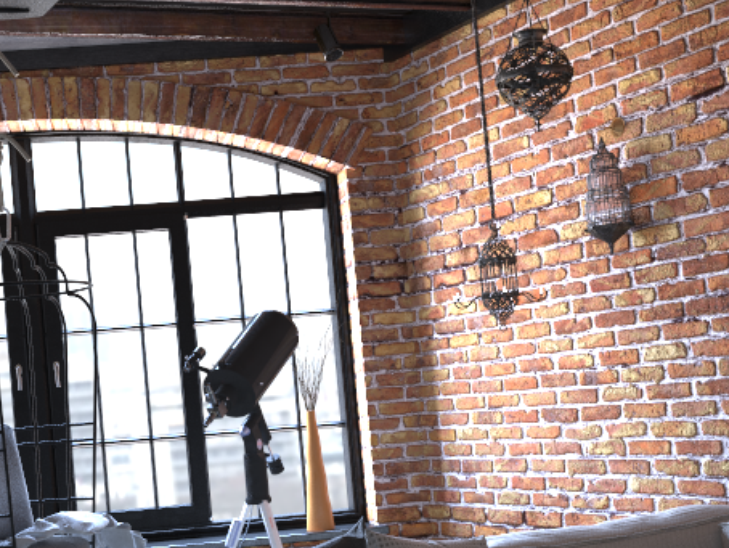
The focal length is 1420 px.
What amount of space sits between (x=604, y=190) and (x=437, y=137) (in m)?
1.26

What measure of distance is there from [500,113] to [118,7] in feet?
5.18

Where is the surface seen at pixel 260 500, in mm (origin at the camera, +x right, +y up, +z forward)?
(-392, -862, 5386)

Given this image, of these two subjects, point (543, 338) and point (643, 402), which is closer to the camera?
point (643, 402)

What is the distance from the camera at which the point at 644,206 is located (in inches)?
201

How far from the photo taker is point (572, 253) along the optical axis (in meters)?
5.45

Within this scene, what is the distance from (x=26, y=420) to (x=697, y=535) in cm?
316

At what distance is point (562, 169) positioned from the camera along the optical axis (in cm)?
549

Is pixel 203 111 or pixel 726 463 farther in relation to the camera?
pixel 203 111

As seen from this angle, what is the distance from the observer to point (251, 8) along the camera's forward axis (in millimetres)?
5895

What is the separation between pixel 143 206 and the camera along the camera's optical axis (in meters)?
6.51

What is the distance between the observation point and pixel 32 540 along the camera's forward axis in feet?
14.8

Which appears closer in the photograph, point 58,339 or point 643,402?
point 643,402

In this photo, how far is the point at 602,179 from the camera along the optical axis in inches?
201

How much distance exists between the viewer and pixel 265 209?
6.63m

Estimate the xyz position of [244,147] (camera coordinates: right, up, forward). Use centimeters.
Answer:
(-55, 58, 656)

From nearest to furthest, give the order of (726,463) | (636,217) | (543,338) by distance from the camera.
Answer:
(726,463) < (636,217) < (543,338)

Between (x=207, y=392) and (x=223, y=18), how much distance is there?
1.64 meters

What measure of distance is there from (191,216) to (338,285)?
745mm

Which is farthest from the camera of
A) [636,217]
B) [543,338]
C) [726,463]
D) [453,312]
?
[453,312]

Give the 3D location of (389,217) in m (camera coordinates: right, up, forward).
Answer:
(0.11, 0.25, 6.46)

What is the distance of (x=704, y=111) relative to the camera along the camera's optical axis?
4.86m

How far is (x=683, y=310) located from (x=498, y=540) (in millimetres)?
1254
